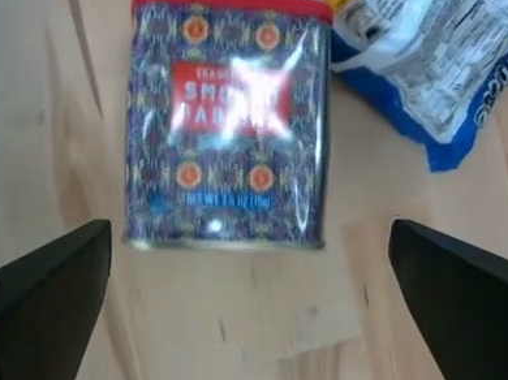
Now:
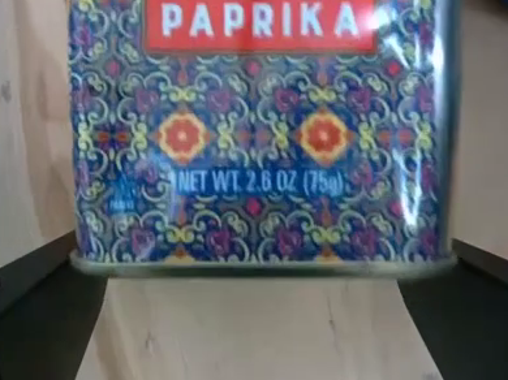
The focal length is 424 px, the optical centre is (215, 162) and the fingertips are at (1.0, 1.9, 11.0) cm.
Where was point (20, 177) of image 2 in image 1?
[47, 175]
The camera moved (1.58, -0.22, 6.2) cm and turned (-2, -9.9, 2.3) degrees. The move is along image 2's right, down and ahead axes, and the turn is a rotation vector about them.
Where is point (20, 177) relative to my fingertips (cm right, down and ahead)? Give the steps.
Match in image 1: (47, 175)
Lens distortion: small
Without the rotation = (47, 175) rotated by (2, 9.9, -2.3) degrees = (127, 165)
Disparity in x = 127 − 20 = 107 px
Pixels from centre = 127 − 215 = -88 px
Depth = (focal length × move right − pixels from centre × move ahead) ÷ disparity = (424 × 1.58 − (-88) × 6.2) ÷ 107 = (669.92 − (-545.6)) ÷ 107 = 1215.52 ÷ 107 = 11.4 cm
Right of the camera = (x − centre x) × depth ÷ focal length = (20 − 215) × 11.4 ÷ 424 = -5.2 cm
Down from the camera = (y − centre y) × depth ÷ focal length = (177 − 162) × 11.4 ÷ 424 = 0.4 cm
From the fingertips = (right, down, depth) − fingertips = (-5.2, 0.4, 11.4) − (1.0, 1.9, 11.0) = (-6.2, -1.5, 0.4) cm
Between the fingers? no
